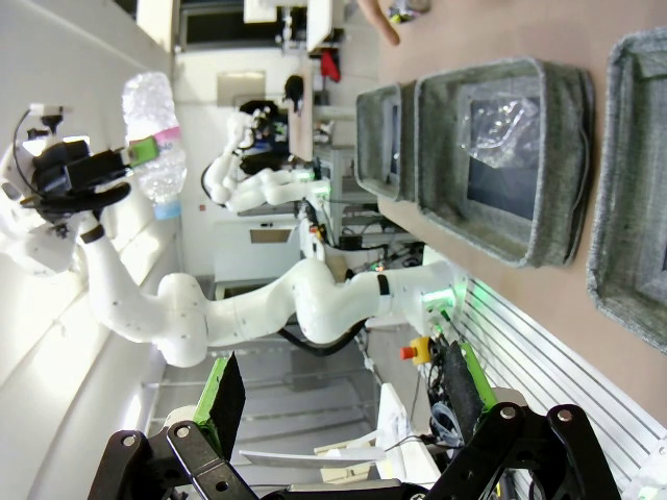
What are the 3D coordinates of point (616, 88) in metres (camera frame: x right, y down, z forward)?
(0.224, -0.135, 0.219)

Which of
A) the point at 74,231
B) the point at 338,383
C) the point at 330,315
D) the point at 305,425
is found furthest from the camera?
the point at 338,383

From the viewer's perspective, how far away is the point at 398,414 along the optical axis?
104.7 centimetres

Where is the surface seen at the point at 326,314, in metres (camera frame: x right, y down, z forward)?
(-0.012, 0.117, 0.815)

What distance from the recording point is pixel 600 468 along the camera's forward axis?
0.066m

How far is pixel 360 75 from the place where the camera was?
3.383m

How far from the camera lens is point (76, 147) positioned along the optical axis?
387 mm

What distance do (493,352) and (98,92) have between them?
3512 millimetres

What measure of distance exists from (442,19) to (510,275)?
0.469m

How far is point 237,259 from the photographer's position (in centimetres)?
530.1

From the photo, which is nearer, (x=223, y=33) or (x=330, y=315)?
(x=330, y=315)

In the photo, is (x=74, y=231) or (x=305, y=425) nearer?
(x=74, y=231)

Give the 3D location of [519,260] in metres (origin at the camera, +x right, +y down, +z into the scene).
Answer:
(0.193, 0.002, 0.363)

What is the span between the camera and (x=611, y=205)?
0.246 m

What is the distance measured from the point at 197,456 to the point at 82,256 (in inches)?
120.39

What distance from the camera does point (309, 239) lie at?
110.75 inches

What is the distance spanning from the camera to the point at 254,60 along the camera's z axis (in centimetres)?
509.4

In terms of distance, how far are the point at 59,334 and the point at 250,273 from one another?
3.395 meters

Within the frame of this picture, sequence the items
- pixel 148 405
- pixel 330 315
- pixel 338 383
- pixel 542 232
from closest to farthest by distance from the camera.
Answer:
pixel 542 232, pixel 330 315, pixel 148 405, pixel 338 383

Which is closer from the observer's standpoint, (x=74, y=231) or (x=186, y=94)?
(x=74, y=231)

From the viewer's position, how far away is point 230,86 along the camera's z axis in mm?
5148

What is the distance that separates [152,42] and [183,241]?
2.988 metres

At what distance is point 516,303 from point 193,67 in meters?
5.873
